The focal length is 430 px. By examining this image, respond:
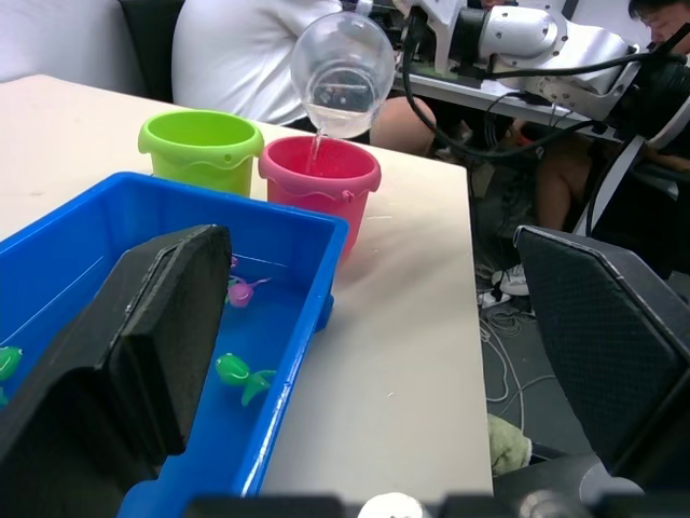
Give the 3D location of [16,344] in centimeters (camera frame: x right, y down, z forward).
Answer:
(-20.2, 5.4, 25.8)

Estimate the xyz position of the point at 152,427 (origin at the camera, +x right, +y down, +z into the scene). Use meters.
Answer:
(-0.029, 0.026, 0.064)

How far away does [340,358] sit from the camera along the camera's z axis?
32.2cm

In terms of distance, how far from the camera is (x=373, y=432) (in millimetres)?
275

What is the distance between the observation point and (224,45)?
90.9 centimetres

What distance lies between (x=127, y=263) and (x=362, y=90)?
30.4cm

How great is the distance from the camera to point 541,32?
0.326m

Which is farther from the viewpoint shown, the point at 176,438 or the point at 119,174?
the point at 119,174

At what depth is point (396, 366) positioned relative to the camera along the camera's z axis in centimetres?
32.6

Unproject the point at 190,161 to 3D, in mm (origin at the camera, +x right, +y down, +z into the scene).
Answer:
(-134, -84, 368)

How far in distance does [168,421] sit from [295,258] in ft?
0.896

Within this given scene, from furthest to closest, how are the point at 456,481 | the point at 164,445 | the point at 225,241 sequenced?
the point at 456,481 → the point at 225,241 → the point at 164,445

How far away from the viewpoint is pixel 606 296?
67 millimetres

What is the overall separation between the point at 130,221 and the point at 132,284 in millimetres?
312

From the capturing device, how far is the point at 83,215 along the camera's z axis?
0.961 ft

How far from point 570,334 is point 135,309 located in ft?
0.242

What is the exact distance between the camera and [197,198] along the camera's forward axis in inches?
12.97

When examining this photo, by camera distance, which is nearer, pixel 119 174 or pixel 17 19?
pixel 119 174

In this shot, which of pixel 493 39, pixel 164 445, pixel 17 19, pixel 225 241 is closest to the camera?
pixel 164 445

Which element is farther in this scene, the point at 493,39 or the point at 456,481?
the point at 493,39

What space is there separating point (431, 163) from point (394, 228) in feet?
0.762

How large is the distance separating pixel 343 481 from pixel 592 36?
0.365m

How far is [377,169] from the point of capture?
0.378 m
